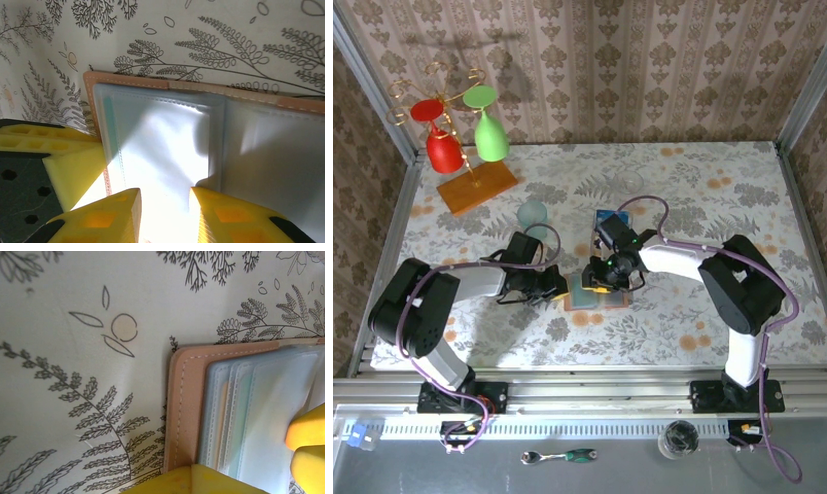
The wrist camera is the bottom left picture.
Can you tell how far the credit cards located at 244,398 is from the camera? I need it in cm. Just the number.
9.8

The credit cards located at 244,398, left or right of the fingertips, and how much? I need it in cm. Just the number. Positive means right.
+2.2

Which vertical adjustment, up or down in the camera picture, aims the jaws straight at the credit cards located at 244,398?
up

